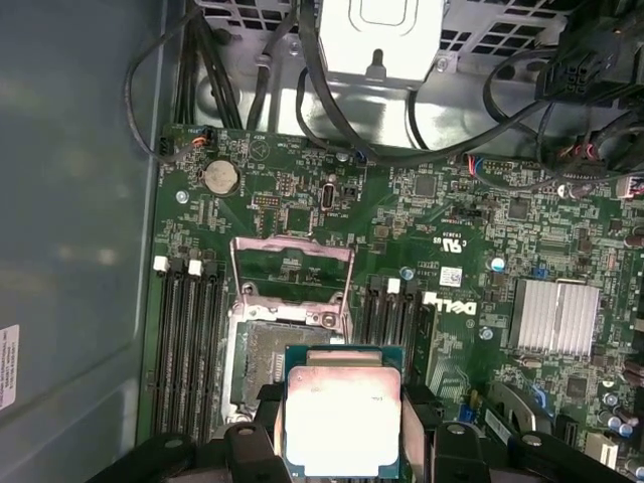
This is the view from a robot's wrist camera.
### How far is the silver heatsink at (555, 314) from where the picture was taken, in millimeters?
236 millimeters

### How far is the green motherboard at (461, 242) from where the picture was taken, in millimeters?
245 millimeters

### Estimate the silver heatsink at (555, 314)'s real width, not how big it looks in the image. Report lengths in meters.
0.048 meters

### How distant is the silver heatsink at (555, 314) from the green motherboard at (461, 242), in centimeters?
7.0 centimeters

